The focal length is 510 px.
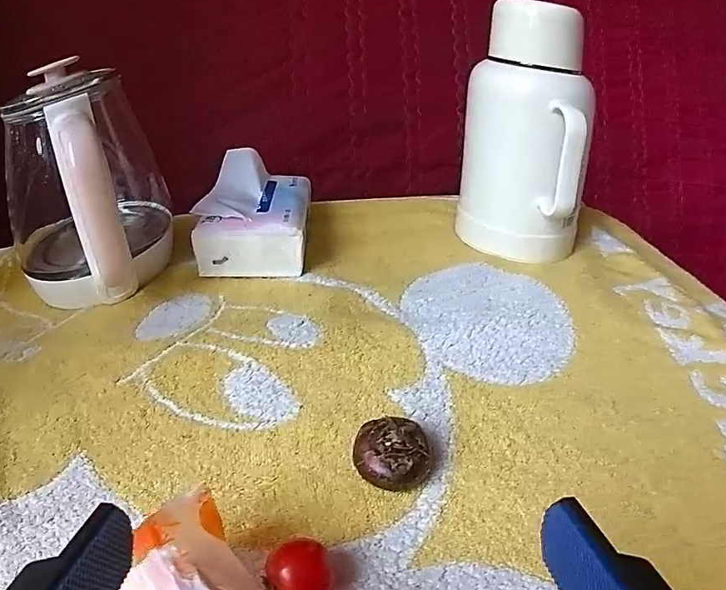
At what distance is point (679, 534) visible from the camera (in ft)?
0.697

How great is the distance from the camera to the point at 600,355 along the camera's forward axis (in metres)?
0.346

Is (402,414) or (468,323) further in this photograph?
(468,323)

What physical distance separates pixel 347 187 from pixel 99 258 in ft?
2.159

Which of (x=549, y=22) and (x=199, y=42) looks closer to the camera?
(x=549, y=22)

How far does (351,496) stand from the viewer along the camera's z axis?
0.796 ft

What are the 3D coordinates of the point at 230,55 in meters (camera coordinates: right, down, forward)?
(-0.236, -0.449, 0.854)

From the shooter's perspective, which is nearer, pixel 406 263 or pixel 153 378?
pixel 153 378

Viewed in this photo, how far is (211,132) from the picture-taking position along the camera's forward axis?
89.1 cm

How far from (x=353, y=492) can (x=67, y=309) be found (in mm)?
306

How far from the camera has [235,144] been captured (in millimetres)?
902

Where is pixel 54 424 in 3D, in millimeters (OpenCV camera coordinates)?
(-194, 77, 272)

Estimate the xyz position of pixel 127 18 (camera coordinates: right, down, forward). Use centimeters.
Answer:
(-43.2, -54.2, 80.2)

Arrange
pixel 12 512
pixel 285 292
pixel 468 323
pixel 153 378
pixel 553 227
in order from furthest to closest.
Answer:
pixel 553 227 > pixel 285 292 > pixel 468 323 > pixel 153 378 > pixel 12 512

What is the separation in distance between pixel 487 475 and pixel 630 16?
110.7cm

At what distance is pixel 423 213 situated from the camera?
1.802 ft

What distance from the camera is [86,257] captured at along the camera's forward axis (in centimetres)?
34.6

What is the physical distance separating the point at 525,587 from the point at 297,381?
0.184 m

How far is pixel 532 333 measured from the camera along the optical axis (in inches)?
14.38

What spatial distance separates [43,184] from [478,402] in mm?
372

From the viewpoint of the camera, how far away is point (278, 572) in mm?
182

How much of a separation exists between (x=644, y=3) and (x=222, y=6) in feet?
2.949

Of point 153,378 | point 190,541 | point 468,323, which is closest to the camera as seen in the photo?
point 190,541
